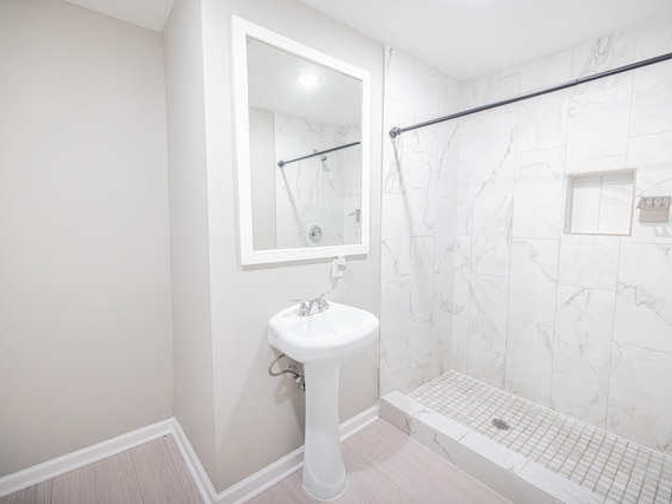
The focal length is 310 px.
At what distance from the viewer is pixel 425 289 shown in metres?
2.37

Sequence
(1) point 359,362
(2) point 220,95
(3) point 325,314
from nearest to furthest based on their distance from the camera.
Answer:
(2) point 220,95
(3) point 325,314
(1) point 359,362

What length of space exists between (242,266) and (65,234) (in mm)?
1007

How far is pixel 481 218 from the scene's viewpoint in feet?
7.95

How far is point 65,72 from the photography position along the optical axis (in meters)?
1.61

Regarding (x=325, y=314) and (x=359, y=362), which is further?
(x=359, y=362)

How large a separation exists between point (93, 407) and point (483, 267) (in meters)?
2.72

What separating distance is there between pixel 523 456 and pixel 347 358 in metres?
1.21

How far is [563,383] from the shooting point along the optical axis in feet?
6.69

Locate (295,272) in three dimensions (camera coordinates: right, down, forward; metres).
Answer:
(-0.21, 0.11, 1.66)

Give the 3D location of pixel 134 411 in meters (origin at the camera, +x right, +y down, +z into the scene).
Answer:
(-1.21, 0.96, 1.90)

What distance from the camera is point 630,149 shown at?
5.69 ft

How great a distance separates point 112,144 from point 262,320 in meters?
1.30

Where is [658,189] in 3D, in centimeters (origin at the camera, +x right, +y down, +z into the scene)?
(176, -34, 165)

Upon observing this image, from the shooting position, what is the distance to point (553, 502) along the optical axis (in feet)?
4.42

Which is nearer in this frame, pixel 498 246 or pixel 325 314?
pixel 325 314

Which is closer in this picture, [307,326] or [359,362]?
[307,326]

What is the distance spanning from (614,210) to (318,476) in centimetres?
227

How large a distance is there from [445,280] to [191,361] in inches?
75.4

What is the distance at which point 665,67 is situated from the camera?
1.61 metres

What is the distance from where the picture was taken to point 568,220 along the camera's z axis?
2.02 meters

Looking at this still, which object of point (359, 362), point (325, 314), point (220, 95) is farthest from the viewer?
point (359, 362)

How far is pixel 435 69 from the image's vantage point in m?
2.28
